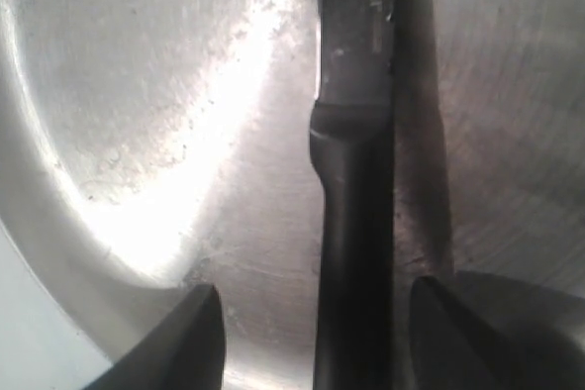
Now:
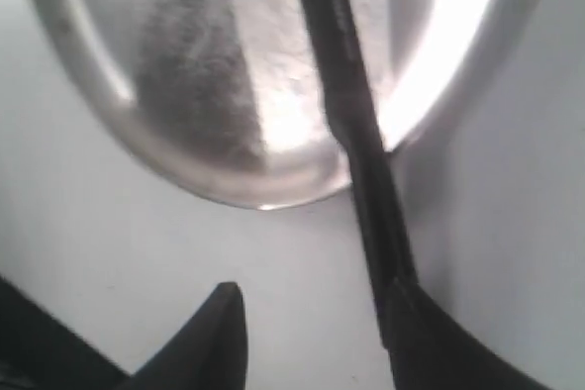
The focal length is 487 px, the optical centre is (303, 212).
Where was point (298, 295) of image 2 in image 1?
out of view
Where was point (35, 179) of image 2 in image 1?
out of view
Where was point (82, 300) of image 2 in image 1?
out of view
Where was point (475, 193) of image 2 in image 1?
out of view
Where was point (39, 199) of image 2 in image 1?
out of view
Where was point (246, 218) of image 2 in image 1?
hidden
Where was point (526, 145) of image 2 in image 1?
out of view
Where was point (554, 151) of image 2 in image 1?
out of view
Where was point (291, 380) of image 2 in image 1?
out of view
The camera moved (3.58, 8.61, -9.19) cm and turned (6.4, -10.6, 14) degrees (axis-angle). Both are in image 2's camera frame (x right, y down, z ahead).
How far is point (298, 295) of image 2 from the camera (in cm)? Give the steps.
Same point in image 1: out of view, so can't triangulate
Depth: about 27.0 cm
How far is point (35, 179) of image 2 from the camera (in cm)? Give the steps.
Same point in image 1: out of view, so can't triangulate
Depth: about 39.1 cm
